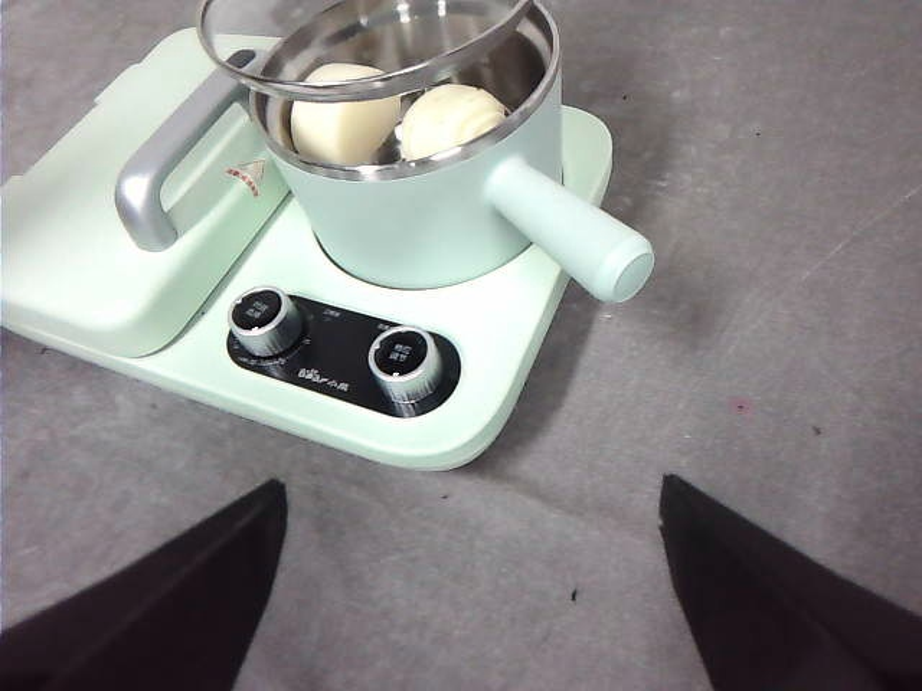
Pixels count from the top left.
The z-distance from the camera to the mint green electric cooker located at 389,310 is 14 inches.
